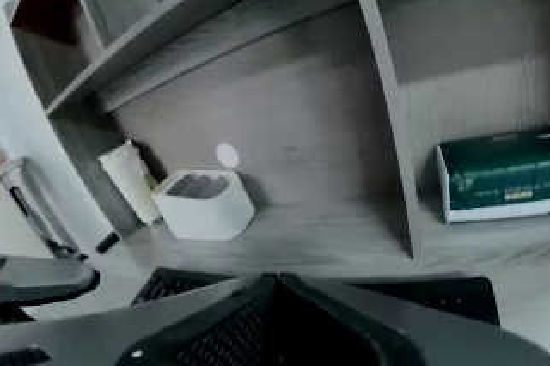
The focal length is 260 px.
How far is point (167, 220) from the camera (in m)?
0.48
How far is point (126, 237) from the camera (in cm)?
55.7
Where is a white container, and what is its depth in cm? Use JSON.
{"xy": [207, 205], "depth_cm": 41.0}
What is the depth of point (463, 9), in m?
0.24
